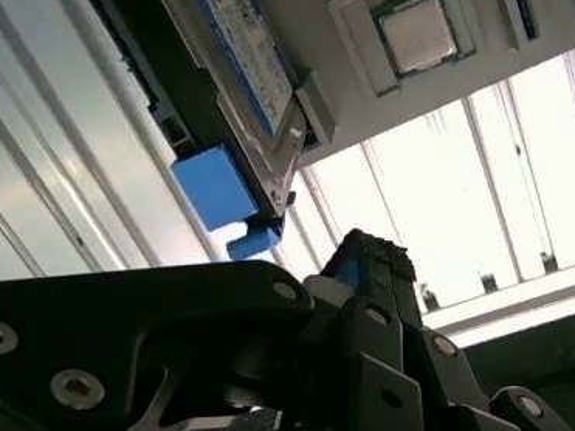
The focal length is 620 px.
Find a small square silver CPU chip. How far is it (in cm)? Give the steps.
Position in the image: (416, 28)
Opposite edges: (406, 1), (428, 67)
Apparent span = √((428 - 406)² + (67 - 1)²) = 70 px
Physical span ≈ 3.4 cm
Distance = focal length × physical span / apparent span = 620 × 3.4 / 70 = 30.1 cm
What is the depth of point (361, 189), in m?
0.374
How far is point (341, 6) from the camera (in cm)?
30.6
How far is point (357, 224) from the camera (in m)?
0.387
